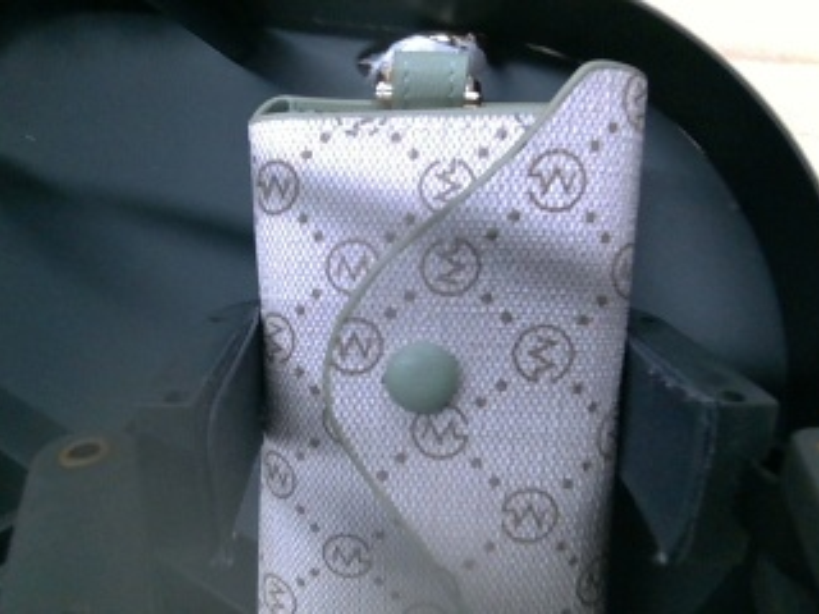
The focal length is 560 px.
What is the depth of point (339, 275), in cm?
8.2
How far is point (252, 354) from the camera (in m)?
0.085
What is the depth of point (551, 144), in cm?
7.4
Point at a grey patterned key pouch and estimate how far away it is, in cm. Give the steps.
Position in the image: (446, 216)
Opposite edges: (264, 337), (623, 337)
Size in the image = 623 - 264 = 359 px
Actual size ≈ 5.3 cm
Depth = focal length × actual size / size in the image = 560 × 5.3 / 359 = 8.3 cm
